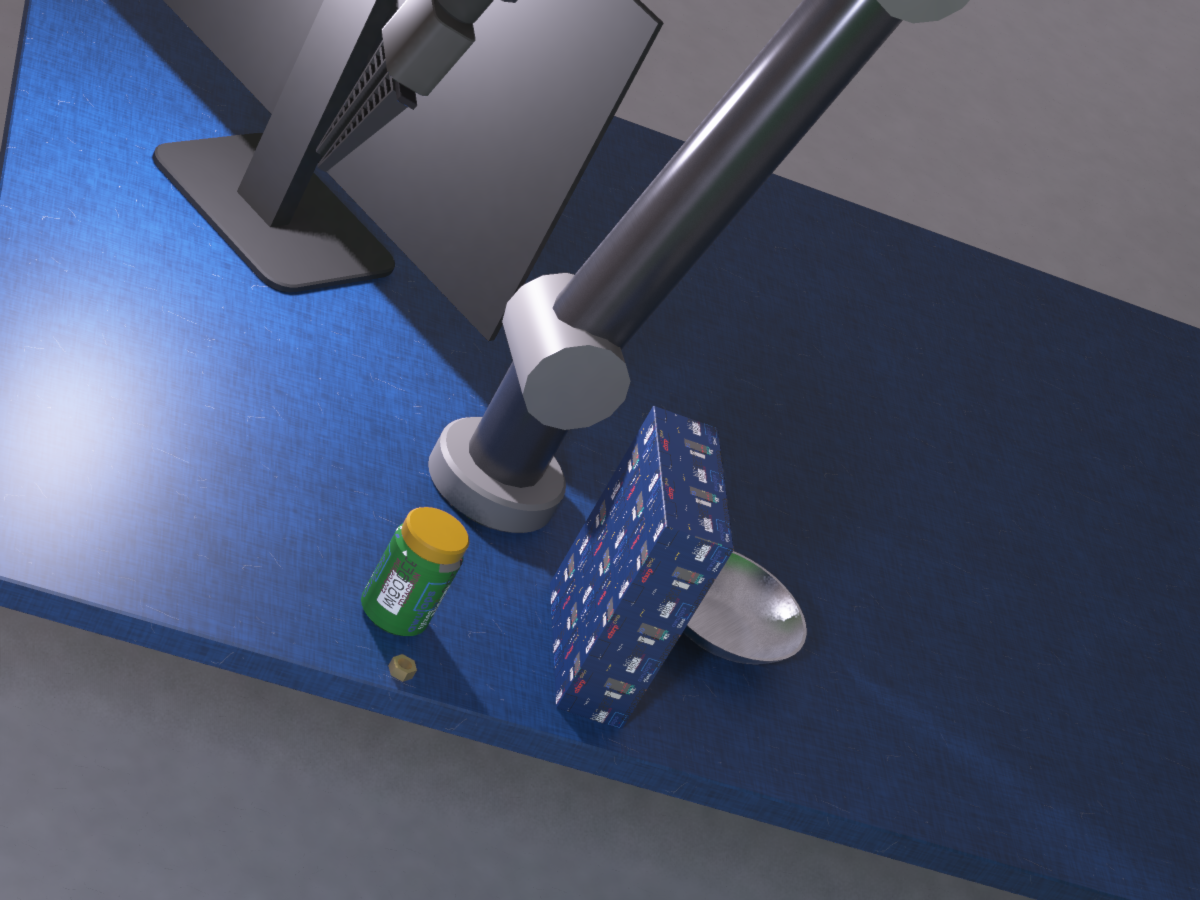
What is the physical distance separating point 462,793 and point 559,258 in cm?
64.9

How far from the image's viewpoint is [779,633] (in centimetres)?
262.8

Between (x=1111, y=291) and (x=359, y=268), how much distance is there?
8.063ft

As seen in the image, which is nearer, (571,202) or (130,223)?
(130,223)

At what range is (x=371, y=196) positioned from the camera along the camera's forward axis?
2.722 m

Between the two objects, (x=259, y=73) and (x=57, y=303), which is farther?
(x=259, y=73)

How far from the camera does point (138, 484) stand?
94.98 inches

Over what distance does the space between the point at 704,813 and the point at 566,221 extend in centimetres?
77.6

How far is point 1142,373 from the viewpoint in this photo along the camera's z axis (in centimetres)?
338.2

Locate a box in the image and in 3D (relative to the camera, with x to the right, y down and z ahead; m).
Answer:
(639, 567), at (0.032, 0.095, 2.344)

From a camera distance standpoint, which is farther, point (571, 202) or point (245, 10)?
point (571, 202)

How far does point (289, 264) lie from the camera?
9.012 ft

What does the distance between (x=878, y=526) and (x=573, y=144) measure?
56.0 cm

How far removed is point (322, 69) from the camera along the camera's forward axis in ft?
8.855

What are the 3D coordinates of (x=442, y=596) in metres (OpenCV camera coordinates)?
(-0.130, 0.121, 2.397)

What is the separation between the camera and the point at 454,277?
2668 millimetres

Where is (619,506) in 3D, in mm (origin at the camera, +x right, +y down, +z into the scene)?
(16, 48, 2444)

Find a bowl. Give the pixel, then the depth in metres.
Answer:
(748, 616), 2.646 metres

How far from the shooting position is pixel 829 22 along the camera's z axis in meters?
2.337
